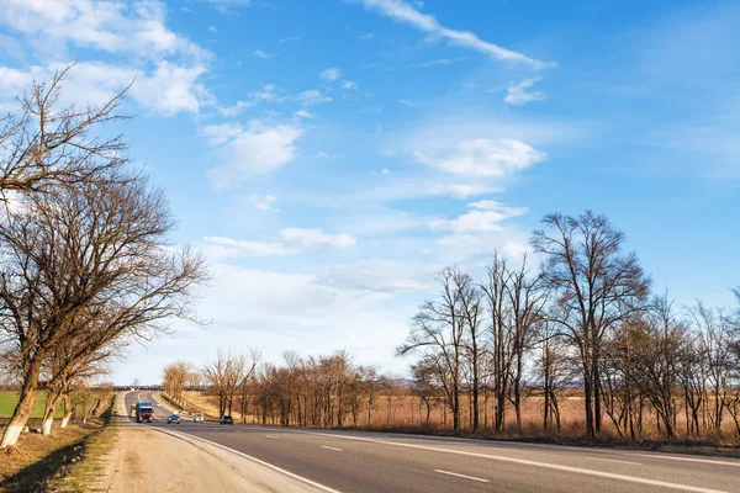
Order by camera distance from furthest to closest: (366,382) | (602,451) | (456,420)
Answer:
(366,382)
(456,420)
(602,451)

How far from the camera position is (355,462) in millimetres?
15789

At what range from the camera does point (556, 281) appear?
33438 millimetres

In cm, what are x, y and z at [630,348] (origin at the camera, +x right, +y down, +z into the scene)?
(1444, 563, 3052)

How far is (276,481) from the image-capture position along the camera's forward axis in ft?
41.3

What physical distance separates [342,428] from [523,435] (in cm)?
2975

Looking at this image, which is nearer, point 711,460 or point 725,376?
point 711,460

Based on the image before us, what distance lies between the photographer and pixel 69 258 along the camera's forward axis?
21.8 meters

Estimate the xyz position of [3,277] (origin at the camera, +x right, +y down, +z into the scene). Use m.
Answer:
(-13.44, 1.15, 20.19)

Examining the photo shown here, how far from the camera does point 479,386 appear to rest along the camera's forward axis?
47.0 metres

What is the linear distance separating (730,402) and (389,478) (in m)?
33.6

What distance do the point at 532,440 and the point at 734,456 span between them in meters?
10.8

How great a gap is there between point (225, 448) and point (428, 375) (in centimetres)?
2927

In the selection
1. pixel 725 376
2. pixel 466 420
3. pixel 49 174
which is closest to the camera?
pixel 49 174

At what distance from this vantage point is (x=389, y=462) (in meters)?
15.5

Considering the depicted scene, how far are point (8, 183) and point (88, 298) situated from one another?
15414 mm

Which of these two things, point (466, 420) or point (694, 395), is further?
point (466, 420)

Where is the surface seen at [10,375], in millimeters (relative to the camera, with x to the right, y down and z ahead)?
(-14723, 5278, 22578)

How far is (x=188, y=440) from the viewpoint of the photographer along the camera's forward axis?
27375 mm

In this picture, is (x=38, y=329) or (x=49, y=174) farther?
(x=38, y=329)

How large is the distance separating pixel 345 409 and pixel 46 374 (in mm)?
45147

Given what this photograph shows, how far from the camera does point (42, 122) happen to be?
777cm

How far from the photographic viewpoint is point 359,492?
420 inches
